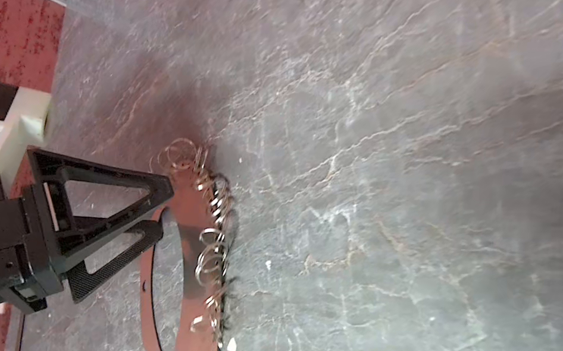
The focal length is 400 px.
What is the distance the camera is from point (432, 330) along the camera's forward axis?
0.571ft

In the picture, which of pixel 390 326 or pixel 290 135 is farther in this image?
pixel 290 135

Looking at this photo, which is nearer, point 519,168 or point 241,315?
point 519,168

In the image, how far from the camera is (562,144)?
0.491ft

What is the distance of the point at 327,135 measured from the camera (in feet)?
0.81

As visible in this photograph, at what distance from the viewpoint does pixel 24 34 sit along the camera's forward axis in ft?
2.45

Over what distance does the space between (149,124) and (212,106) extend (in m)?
0.11

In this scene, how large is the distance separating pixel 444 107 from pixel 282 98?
0.12 m

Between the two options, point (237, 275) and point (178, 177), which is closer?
point (237, 275)

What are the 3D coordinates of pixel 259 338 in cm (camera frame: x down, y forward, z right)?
(9.6, 25.4, -1.2)

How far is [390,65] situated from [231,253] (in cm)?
16.2

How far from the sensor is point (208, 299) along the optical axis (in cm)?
30.0

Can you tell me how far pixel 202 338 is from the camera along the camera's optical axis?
296 mm

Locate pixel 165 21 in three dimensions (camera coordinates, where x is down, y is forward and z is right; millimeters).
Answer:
(-148, 442, -116)

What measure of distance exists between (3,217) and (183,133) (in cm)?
15.5

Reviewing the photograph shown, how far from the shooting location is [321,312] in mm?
222

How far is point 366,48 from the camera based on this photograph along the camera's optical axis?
0.24 metres

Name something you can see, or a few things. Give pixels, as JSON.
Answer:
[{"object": "key ring", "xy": [192, 243]}]
